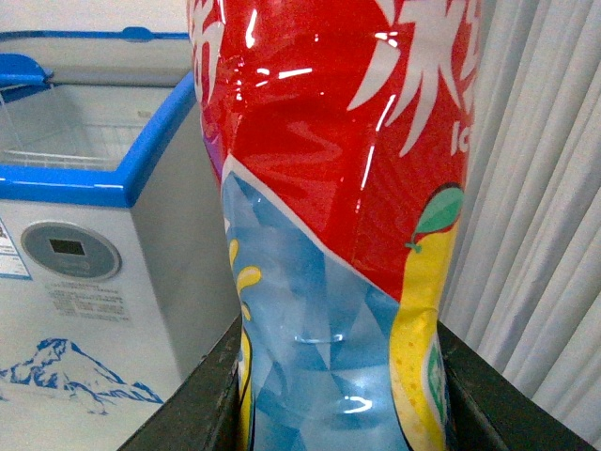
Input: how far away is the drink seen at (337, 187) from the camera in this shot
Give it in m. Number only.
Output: 0.061
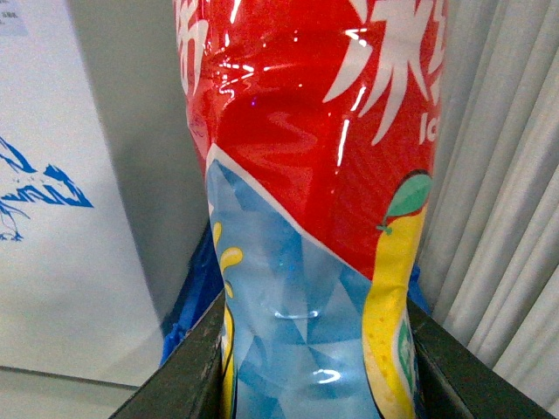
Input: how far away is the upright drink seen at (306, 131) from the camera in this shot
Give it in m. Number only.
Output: 0.061
